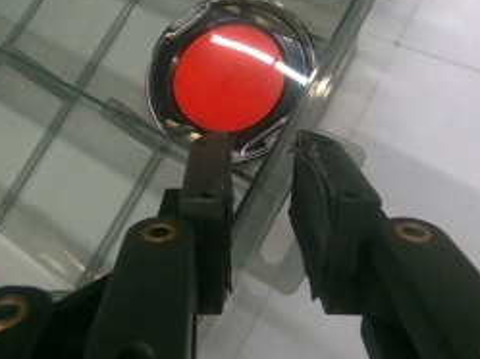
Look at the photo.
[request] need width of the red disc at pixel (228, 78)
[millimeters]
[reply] The true width of the red disc at pixel (228, 78) is 39 mm.
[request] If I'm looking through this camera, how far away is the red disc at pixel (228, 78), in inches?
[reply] The red disc at pixel (228, 78) appears at a camera distance of 5.7 in.
